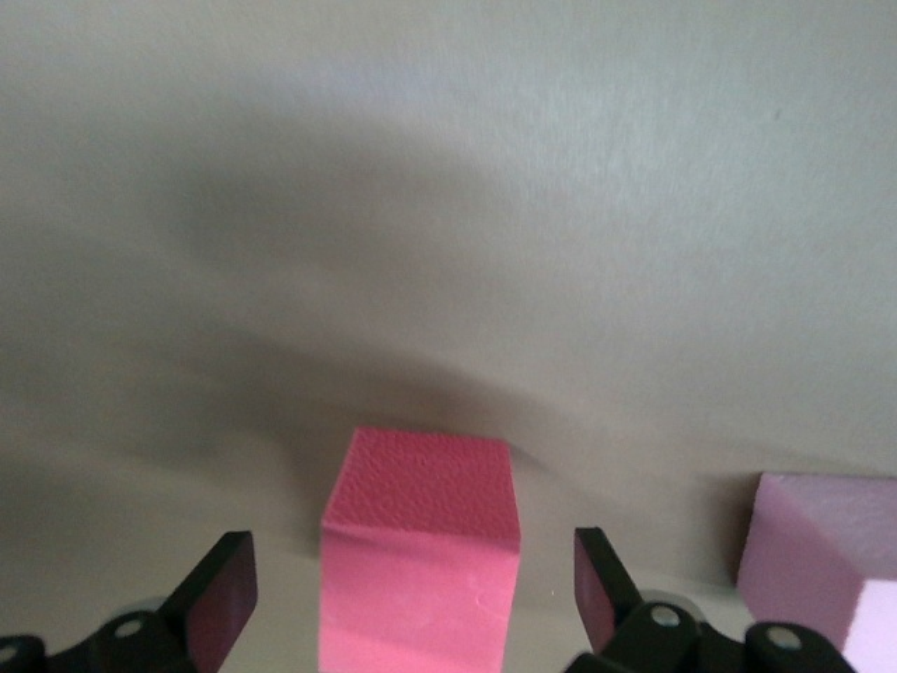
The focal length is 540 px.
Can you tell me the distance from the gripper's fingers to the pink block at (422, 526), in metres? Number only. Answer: 0.009
